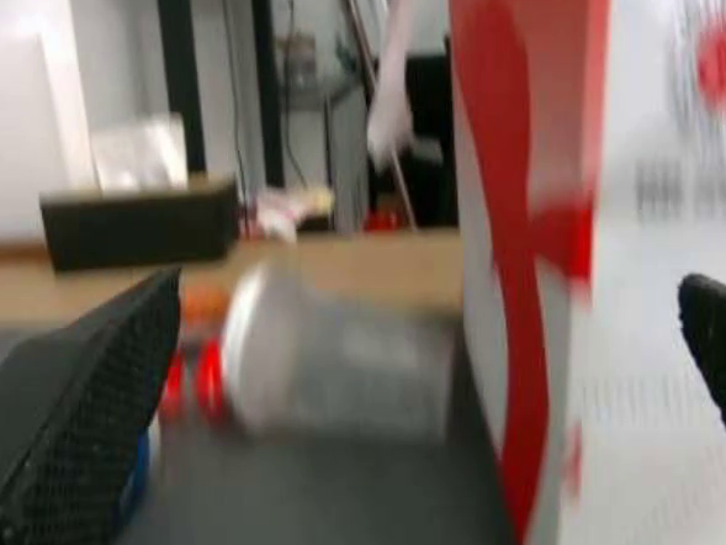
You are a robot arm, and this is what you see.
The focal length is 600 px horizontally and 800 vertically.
1. Could you figure out which of the spot at pixel (8, 258) and the spot at pixel (647, 372) is farther away?
The spot at pixel (8, 258)
2. how far is it the spot at pixel (8, 258) to the spot at pixel (704, 490)
Round it. Spell it out.
Eighty-nine centimetres
3. How far off is the spot at pixel (36, 8) from whoever took this picture? Round it. Spell it out.
Eighty-one centimetres
4. Find the depth of the spot at pixel (704, 490). Round it. Spell it out.
Twenty-three centimetres
5. From where the camera sits, does the spot at pixel (255, 467) lie nearer than the spot at pixel (600, 172)?
No
6. how far the spot at pixel (36, 8) from the spot at pixel (600, 172)
Round it. Spell it out.
Eighty-four centimetres
